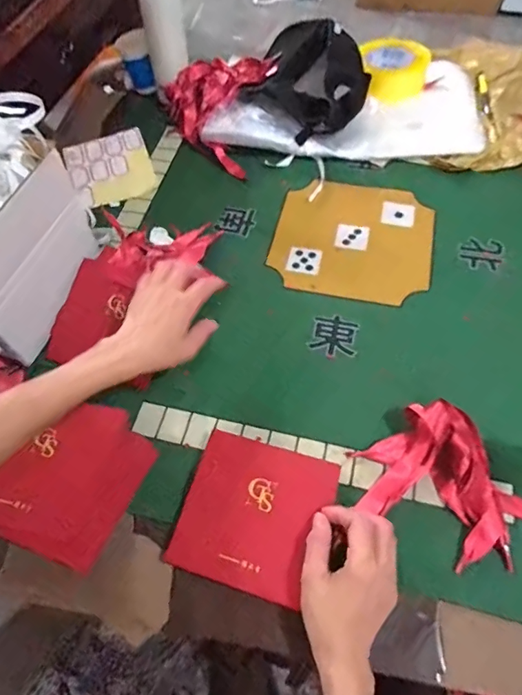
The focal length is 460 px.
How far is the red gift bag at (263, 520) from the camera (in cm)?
45.4
